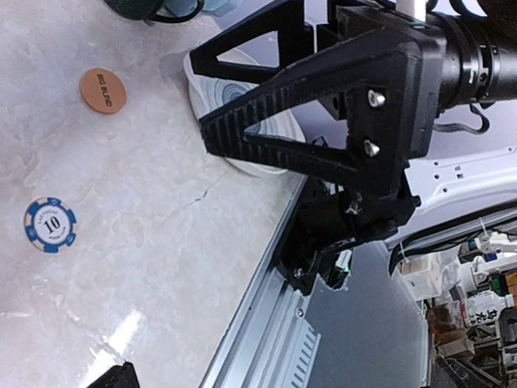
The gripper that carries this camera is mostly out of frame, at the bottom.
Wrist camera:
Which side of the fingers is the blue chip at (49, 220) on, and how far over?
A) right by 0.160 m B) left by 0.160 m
B
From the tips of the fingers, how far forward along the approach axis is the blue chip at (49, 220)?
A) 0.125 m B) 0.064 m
A
